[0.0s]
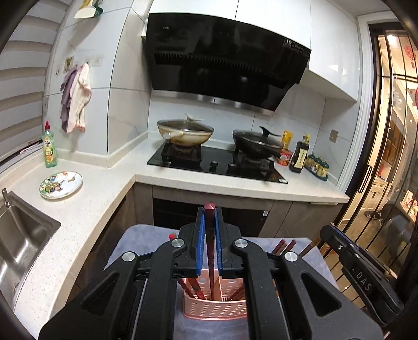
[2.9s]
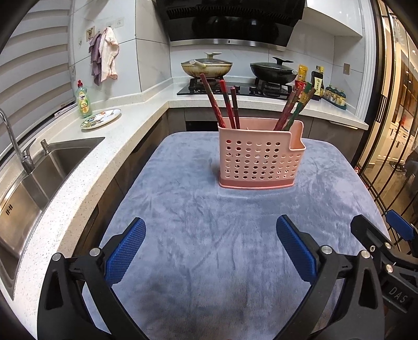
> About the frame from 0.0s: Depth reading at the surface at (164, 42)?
around 24in
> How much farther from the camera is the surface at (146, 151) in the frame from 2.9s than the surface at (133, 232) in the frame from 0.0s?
5in
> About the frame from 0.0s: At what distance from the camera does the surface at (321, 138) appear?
around 46in
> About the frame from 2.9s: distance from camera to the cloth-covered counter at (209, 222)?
around 11in
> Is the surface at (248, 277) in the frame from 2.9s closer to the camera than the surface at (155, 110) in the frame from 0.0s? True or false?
true
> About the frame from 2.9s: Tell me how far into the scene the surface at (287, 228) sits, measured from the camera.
around 4in
